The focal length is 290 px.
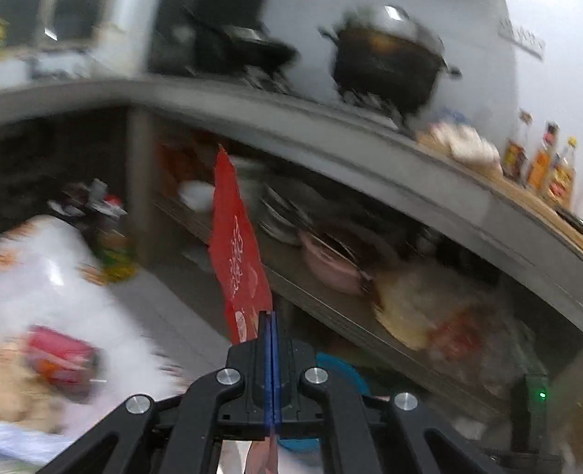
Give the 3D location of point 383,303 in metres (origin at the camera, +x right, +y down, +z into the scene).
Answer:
(0.220, 0.153, 0.640)

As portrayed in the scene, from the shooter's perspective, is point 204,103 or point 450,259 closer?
point 204,103

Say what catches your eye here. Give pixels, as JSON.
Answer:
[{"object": "red snack bag", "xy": [240, 260]}]

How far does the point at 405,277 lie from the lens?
0.616m

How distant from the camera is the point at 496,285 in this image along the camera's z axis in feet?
1.715

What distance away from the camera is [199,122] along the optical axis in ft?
2.161

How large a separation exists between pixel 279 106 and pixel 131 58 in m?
0.873

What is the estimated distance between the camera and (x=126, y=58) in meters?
0.843

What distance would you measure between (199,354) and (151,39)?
1.396 metres

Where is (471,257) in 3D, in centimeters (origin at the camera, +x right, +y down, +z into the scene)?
(51.6, 5.1, 69.6)

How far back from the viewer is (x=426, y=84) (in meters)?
0.522

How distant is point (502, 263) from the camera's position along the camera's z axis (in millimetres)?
369

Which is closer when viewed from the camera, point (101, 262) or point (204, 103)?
point (204, 103)

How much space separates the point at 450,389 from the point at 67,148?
5.373 feet

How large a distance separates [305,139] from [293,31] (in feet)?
2.633

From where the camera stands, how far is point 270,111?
496mm

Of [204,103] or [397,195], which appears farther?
[204,103]

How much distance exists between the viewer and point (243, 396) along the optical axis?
0.072 metres
